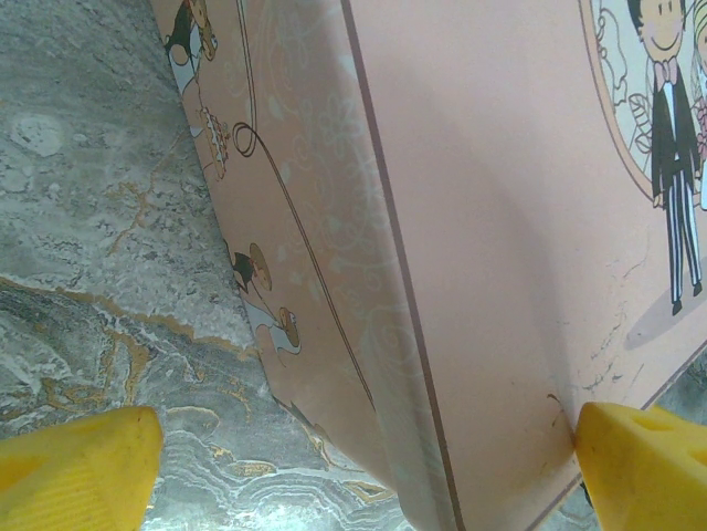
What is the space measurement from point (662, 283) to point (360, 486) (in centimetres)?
12.6

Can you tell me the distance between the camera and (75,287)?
0.369 feet

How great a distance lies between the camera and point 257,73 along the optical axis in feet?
0.269

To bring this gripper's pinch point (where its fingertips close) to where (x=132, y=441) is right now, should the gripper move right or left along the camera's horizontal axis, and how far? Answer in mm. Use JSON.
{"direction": "left", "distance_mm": 45}

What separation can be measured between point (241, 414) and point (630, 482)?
4.22 inches

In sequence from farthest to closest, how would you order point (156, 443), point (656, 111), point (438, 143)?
1. point (656, 111)
2. point (156, 443)
3. point (438, 143)

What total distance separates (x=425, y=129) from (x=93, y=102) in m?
0.092

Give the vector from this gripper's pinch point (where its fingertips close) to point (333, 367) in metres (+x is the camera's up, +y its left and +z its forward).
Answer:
(0.012, 0.006, 0.004)

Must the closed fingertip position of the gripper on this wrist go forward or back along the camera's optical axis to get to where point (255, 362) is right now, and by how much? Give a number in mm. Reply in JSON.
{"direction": "forward", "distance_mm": 49}

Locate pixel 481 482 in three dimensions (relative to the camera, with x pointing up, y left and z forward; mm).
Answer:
(-39, -23, 77)

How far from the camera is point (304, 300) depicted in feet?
0.321

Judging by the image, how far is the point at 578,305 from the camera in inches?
3.74

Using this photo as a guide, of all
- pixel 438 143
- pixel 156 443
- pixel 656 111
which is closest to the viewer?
pixel 438 143

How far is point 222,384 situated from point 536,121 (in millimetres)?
114

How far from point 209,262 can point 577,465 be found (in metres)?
0.109

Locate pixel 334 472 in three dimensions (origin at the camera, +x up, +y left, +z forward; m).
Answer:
(-0.078, 0.006, 0.162)

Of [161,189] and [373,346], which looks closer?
[373,346]

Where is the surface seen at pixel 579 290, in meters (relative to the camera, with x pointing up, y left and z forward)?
(-0.005, -0.050, 0.095)

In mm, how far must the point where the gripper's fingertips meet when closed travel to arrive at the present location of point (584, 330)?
54

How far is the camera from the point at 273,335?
12.4 centimetres

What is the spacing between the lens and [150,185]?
0.397ft

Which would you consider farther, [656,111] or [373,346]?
[656,111]

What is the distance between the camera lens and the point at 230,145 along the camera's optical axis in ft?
0.345

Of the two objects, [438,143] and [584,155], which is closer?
[438,143]

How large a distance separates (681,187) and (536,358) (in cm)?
7.8

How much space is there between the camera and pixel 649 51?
11.3 cm

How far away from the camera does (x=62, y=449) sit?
7.2cm
